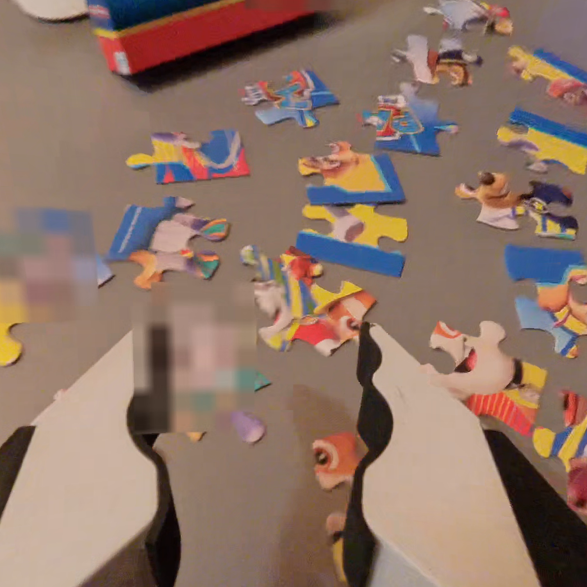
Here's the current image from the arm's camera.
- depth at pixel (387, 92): 14.2 in
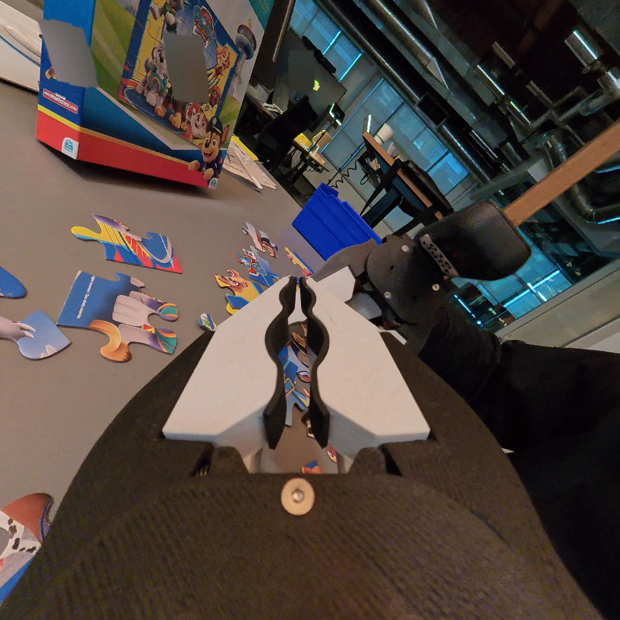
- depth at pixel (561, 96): 127.3 in
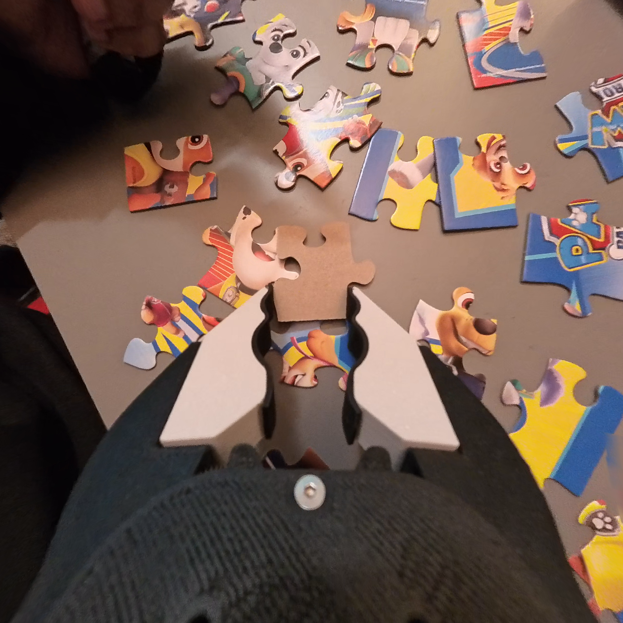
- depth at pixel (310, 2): 7.1 in
